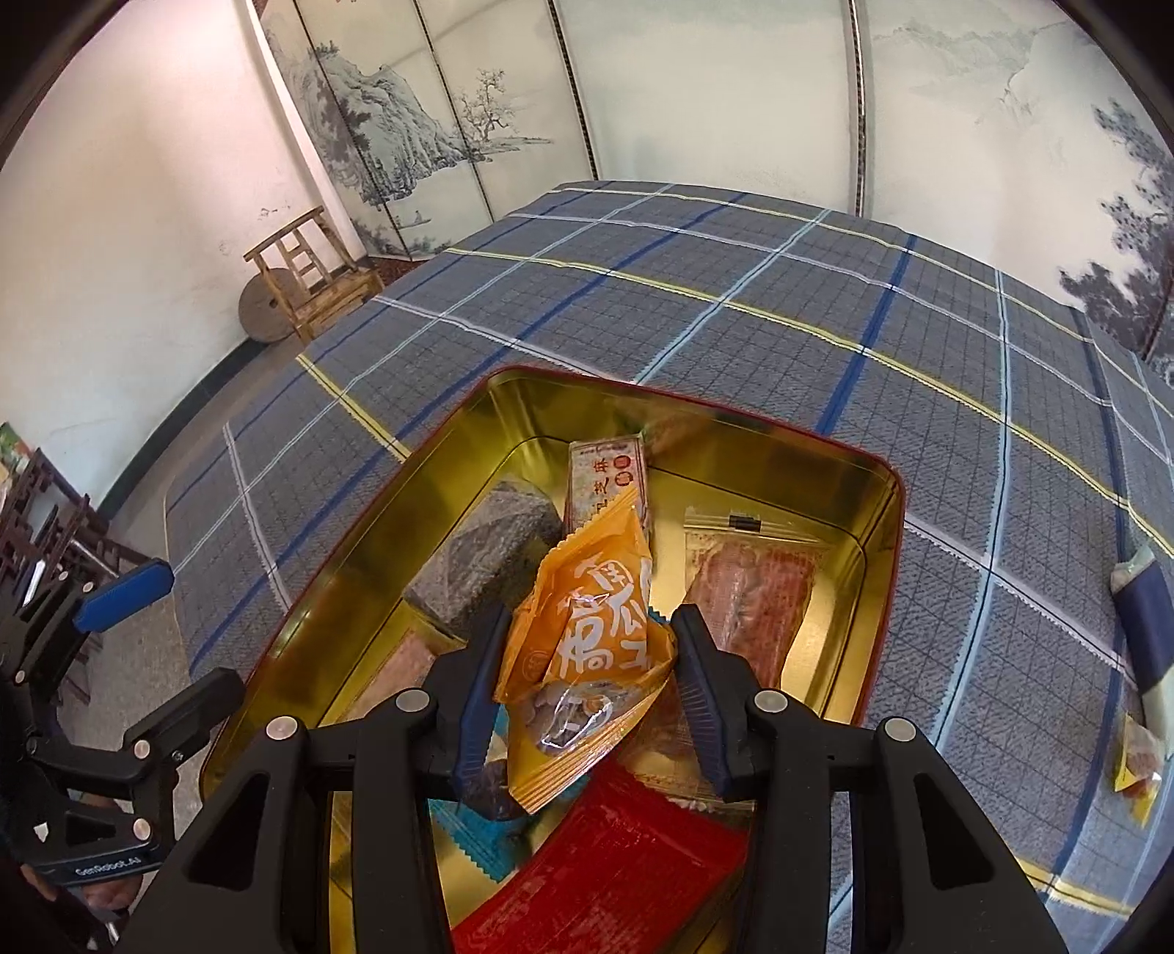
How broad is the small yellow-wrapped sweet @ (588, 660)? Answer in a sentence. The small yellow-wrapped sweet @ (588, 660) is approximately 4.0 centimetres in width.
Tell me the distance from the camera to the small yellow-wrapped sweet @ (588, 660). Answer in a sentence. From the viewpoint of this photo, the small yellow-wrapped sweet @ (588, 660) is 9.9 centimetres away.
